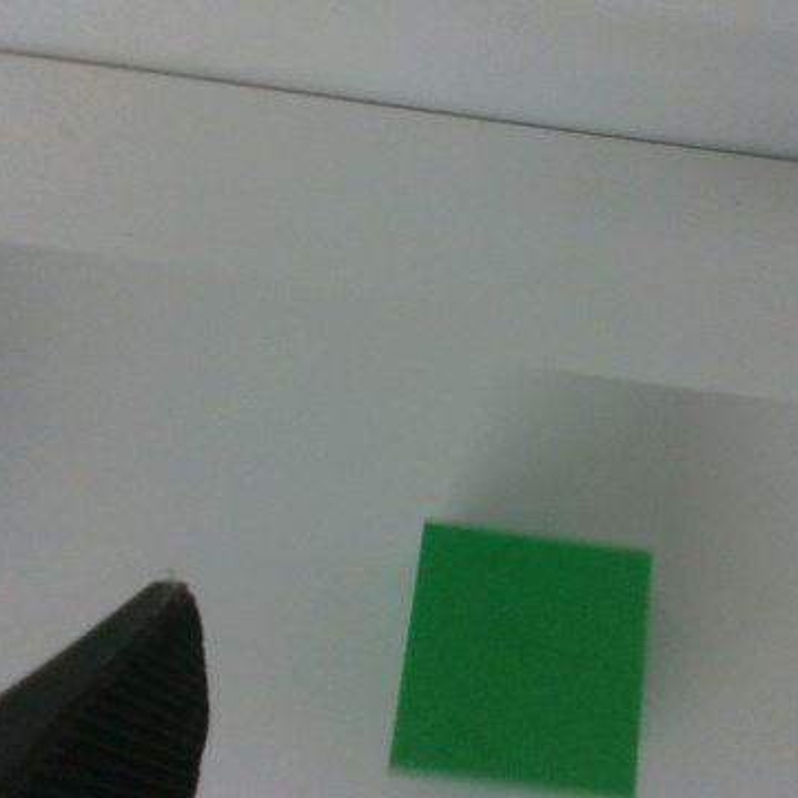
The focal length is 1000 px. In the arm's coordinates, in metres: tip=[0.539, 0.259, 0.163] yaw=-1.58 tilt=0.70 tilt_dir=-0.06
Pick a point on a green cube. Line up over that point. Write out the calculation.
Green cube: at (524, 657)
Going straight down, the gripper lands at: (460, 715)
Offset right in the picture ~ 0.014 m
Offset up in the picture ~ 0.012 m
Picture right, in the arm's axes = (cos(yaw), sin(yaw)) = (cos(-1.58), sin(-1.58)) = (-0.009, -1.000)
Picture up, in the arm's axes = (-sin(yaw), cos(yaw)) = (1.000, -0.009)
Move = offset right * picture right + offset up * picture up = 0.014 * (-0.009, -1.000) + 0.012 * (1.000, -0.009) = (0.012, -0.014) m
New position = tip + move = (0.539, 0.259) + (0.012, -0.014) = (0.551, 0.245) m
Length of the move = sqrt(0.012**2 + (-0.014)**2) = 0.018 m
Lined up already (within 0.02 m)? 0.018 < 0.02, so yes
